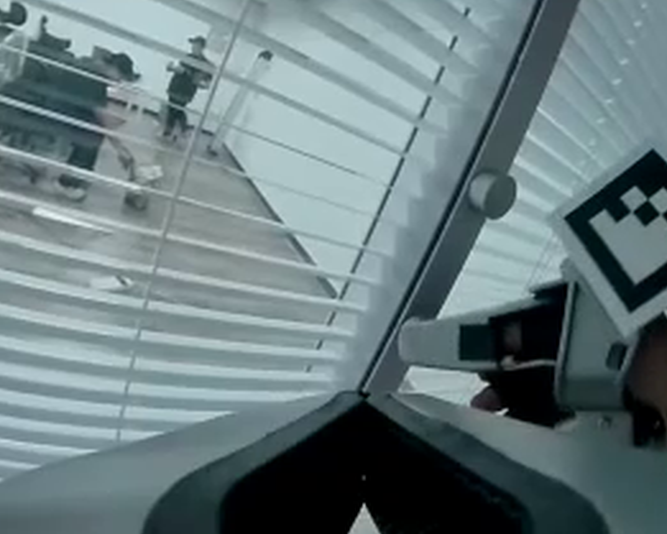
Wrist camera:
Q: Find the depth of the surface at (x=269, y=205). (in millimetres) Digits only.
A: 239
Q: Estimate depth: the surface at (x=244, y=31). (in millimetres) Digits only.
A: 178
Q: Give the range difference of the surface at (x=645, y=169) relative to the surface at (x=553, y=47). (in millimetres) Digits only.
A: -113
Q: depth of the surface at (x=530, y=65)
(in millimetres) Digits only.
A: 243
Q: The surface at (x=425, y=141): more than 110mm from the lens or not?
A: Yes.
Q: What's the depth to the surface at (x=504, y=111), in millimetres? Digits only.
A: 257
